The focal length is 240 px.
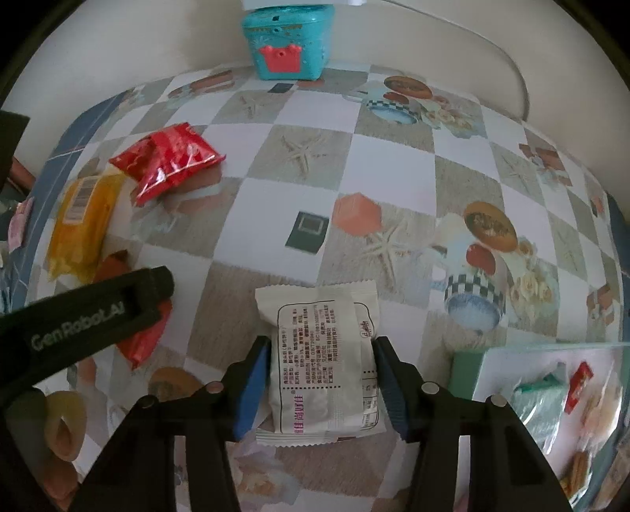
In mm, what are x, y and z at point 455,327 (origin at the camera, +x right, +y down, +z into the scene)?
(80, 29, 124)

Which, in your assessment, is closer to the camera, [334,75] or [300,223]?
[300,223]

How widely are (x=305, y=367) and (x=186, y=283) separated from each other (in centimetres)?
9.0

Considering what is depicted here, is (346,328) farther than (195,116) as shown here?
No

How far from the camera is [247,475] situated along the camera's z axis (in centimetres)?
10.3

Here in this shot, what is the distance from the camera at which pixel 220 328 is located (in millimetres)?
126

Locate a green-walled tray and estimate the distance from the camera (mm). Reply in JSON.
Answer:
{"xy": [465, 370], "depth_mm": 99}

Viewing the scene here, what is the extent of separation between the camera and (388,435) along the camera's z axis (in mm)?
109

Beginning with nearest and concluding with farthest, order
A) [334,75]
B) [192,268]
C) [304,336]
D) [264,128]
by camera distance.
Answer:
[304,336] → [192,268] → [264,128] → [334,75]

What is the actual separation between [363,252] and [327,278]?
0.025 metres

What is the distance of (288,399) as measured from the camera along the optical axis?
3.66 inches

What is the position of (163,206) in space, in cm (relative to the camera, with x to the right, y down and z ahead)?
(-11.6, -5.3, 14.8)

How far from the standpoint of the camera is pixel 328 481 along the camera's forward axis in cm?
10.2

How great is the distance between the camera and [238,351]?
12.3 centimetres

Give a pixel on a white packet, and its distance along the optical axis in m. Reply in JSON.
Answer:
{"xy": [323, 362], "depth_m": 0.099}

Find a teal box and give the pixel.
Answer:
[287, 43]

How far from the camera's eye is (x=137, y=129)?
0.599 ft

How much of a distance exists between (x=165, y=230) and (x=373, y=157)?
156mm

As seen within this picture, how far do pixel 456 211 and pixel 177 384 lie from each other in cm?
21.1

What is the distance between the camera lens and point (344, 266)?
0.134 meters

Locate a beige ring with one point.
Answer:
(63, 422)
